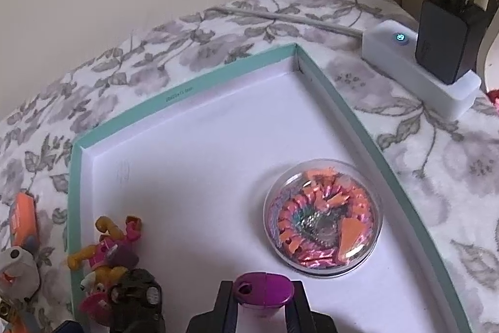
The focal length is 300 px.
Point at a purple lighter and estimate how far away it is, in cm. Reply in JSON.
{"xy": [258, 290], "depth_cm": 11.4}
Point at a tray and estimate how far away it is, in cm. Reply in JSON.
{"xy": [193, 159], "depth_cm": 23.6}
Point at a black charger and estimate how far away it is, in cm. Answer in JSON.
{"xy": [451, 33], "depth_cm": 14.8}
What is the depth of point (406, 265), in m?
0.17
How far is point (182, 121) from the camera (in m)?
0.26
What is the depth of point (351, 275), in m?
0.17
